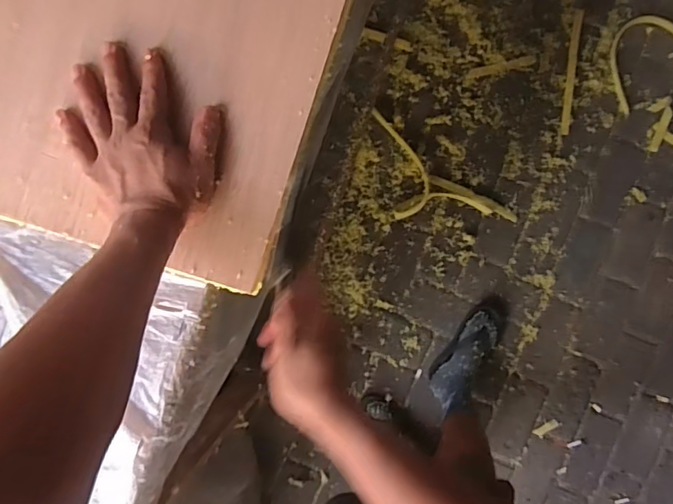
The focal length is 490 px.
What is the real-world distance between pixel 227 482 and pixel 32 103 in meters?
0.924

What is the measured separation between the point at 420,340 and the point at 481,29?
0.764m

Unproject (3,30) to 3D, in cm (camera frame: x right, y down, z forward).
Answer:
(-27.9, -19.1, 47.7)

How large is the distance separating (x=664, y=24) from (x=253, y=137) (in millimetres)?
1127

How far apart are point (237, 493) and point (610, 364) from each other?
939 mm

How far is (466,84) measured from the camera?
1142mm

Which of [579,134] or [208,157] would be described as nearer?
[208,157]

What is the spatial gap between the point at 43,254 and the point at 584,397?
3.878 feet

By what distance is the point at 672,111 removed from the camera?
105.4 centimetres

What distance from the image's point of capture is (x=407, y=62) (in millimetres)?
1153

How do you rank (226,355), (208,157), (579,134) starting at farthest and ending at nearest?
(579,134) > (226,355) > (208,157)

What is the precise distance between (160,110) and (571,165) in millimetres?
984

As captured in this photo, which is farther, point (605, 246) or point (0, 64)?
point (605, 246)

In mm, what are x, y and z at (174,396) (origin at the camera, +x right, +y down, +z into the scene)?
(-147, 137, 505)

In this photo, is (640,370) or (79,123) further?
(640,370)

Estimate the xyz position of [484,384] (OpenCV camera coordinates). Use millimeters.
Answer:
(376, 332, 1200)

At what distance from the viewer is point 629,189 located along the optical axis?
1.106 metres

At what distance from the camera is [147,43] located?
1.525 feet

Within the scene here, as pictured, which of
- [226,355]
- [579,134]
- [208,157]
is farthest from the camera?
[579,134]

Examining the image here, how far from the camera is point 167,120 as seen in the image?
455mm

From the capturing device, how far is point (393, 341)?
1206 millimetres

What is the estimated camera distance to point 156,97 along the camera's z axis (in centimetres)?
45.2

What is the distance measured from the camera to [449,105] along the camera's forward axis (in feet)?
3.782
